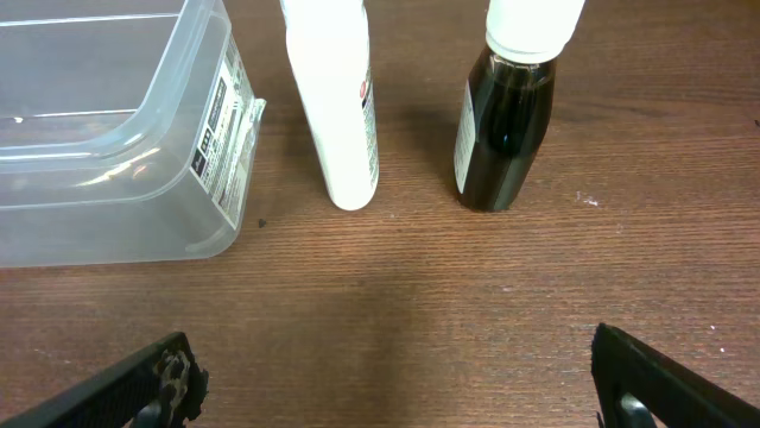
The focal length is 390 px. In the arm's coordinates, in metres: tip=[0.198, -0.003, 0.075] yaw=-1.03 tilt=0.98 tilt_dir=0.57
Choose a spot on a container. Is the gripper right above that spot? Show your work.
Container: at (133, 186)
Spot straight below the gripper: (387, 394)
Gap right in the image ~ -0.086 m
Gap up in the image ~ 0.059 m
Image right, in the arm's axes = (cos(yaw), sin(yaw)) = (cos(-1.03), sin(-1.03)) = (0.515, -0.857)
Image up, in the arm's axes = (-sin(yaw), cos(yaw)) = (0.857, 0.515)
Move = gap right * image right + gap up * image up = -0.086 * (0.515, -0.857) + 0.059 * (0.857, 0.515) = (0.006, 0.104) m
New position = tip + move = (0.198, -0.003) + (0.006, 0.104) = (0.204, 0.101) m
Length of the move = sqrt(0.006**2 + 0.104**2) = 0.104 m
Lined up (within 0.02 m)? 0.104 >= 0.02, so no
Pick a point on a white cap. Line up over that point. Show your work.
White cap: at (531, 24)
Spot straight below the gripper: (387, 394)
Gap right in the image ~ 0.053 m
Gap up in the image ~ 0.099 m
Image right, in the arm's axes = (cos(yaw), sin(yaw)) = (cos(-1.03), sin(-1.03)) = (0.515, -0.857)
Image up, in the arm's axes = (-sin(yaw), cos(yaw)) = (0.857, 0.515)
Move = gap right * image right + gap up * image up = 0.053 * (0.515, -0.857) + 0.099 * (0.857, 0.515) = (0.112, 0.006) m
New position = tip + move = (0.198, -0.003) + (0.112, 0.006) = (0.310, 0.003) m
Length of the move = sqrt(0.112**2 + 0.006**2) = 0.112 m
Lined up before moving (within 0.02 m)? 0.112 >= 0.02, so no
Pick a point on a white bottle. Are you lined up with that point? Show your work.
White bottle: at (328, 29)
Spot straight below the gripper: (387, 394)
Gap right in the image ~ -0.015 m
Gap up in the image ~ 0.099 m
Image right, in the arm's axes = (cos(yaw), sin(yaw)) = (cos(-1.03), sin(-1.03)) = (0.515, -0.857)
Image up, in the arm's axes = (-sin(yaw), cos(yaw)) = (0.857, 0.515)
Move = gap right * image right + gap up * image up = -0.015 * (0.515, -0.857) + 0.099 * (0.857, 0.515) = (0.077, 0.064) m
New position = tip + move = (0.198, -0.003) + (0.077, 0.064) = (0.275, 0.061) m
Length of the move = sqrt(0.077**2 + 0.064**2) = 0.100 m
Lined up (within 0.02 m)? 0.100 >= 0.02, so no
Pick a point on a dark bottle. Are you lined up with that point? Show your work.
Dark bottle: at (511, 82)
Spot straight below the gripper: (387, 394)
Gap right in the image ~ 0.051 m
Gap up in the image ~ 0.098 m
Image right, in the arm's axes = (cos(yaw), sin(yaw)) = (cos(-1.03), sin(-1.03)) = (0.515, -0.857)
Image up, in the arm's axes = (-sin(yaw), cos(yaw)) = (0.857, 0.515)
Move = gap right * image right + gap up * image up = 0.051 * (0.515, -0.857) + 0.098 * (0.857, 0.515) = (0.110, 0.007) m
New position = tip + move = (0.198, -0.003) + (0.110, 0.007) = (0.308, 0.004) m
Length of the move = sqrt(0.110**2 + 0.007**2) = 0.110 m
Lined up (within 0.02 m)? 0.110 >= 0.02, so no
